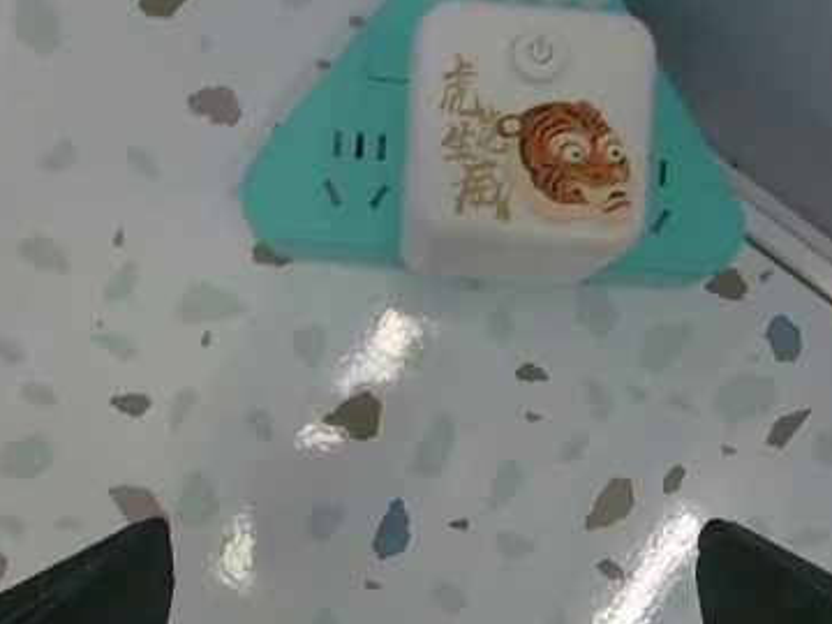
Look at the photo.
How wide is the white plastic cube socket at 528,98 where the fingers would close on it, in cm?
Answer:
Probably around 5.6 cm.
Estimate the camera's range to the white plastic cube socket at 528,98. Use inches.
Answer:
Looks like 8.2 in.
